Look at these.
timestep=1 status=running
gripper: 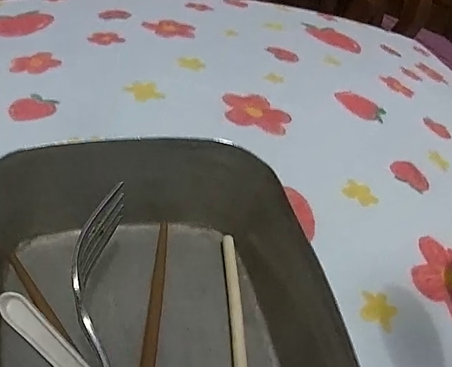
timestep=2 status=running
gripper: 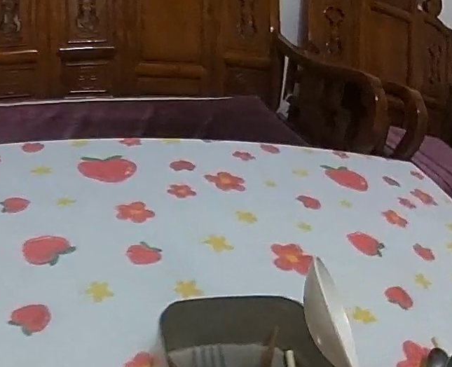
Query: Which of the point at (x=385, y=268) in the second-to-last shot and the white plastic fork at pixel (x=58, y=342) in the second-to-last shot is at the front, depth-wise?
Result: The white plastic fork at pixel (x=58, y=342) in the second-to-last shot
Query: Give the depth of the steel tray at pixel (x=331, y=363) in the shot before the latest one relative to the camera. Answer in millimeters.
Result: ~141 millimetres
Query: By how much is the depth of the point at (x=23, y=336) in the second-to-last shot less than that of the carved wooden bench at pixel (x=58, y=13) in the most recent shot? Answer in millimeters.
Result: 1001 millimetres
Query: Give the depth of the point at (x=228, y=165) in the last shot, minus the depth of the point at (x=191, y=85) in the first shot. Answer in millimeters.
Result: 304 millimetres
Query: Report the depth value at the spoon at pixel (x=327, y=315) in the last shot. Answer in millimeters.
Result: ~202 millimetres
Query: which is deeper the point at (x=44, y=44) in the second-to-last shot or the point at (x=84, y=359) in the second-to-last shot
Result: The point at (x=44, y=44) in the second-to-last shot
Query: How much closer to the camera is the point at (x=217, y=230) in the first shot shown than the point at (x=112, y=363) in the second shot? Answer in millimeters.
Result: 78 millimetres
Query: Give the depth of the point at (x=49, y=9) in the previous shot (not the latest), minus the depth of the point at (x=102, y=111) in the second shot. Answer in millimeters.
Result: -653 millimetres
